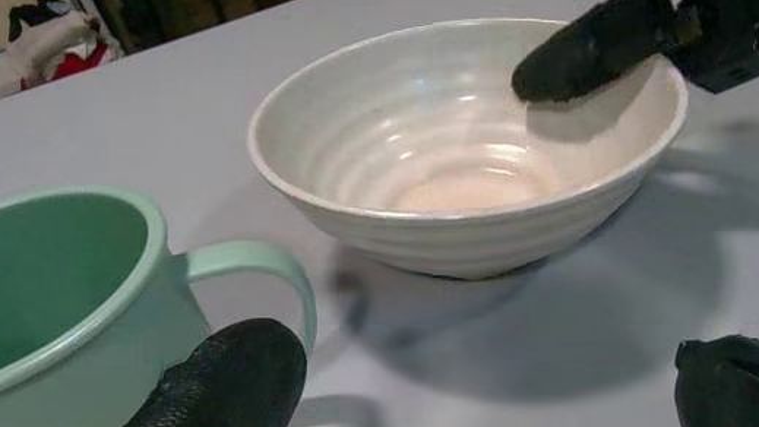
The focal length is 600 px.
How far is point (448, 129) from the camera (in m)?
0.296
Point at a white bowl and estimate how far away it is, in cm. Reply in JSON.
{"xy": [401, 141], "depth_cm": 29.4}
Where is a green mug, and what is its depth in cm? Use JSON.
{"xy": [38, 375], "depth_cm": 12.9}
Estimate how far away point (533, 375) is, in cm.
21.6
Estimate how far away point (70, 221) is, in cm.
17.9
